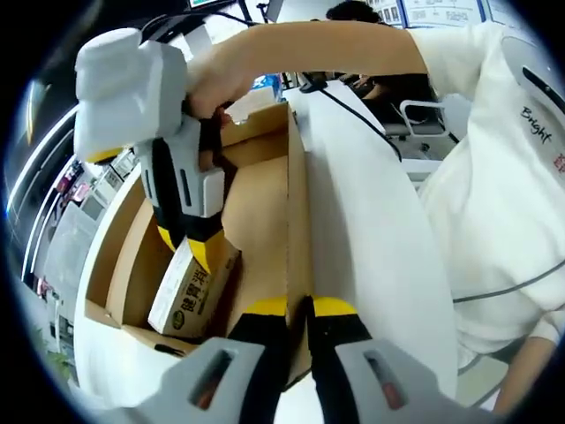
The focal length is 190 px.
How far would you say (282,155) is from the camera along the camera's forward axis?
0.299 meters

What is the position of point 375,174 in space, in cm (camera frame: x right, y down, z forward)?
(11.0, -5.5, 23.4)

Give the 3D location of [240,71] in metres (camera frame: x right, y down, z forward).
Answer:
(-0.040, -0.104, 0.102)

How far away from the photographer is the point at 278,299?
0.315ft

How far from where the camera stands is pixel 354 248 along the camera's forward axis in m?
0.182

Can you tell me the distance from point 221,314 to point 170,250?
9.0 cm

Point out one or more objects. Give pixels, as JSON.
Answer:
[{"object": "raised cardboard lid", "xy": [297, 221]}]

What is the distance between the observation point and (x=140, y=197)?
0.262 meters

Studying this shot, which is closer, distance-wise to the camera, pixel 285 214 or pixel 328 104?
pixel 285 214

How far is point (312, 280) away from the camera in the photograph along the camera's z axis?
164mm

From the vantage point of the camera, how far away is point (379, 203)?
206 mm

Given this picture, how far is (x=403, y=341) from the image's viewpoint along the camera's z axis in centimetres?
11.3

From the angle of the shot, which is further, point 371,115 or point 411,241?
point 371,115

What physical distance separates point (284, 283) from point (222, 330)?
3.42 inches

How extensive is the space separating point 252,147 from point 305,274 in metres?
0.224

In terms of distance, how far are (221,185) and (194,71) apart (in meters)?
0.083

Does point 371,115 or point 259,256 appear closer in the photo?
point 259,256

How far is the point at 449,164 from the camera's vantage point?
0.203 meters
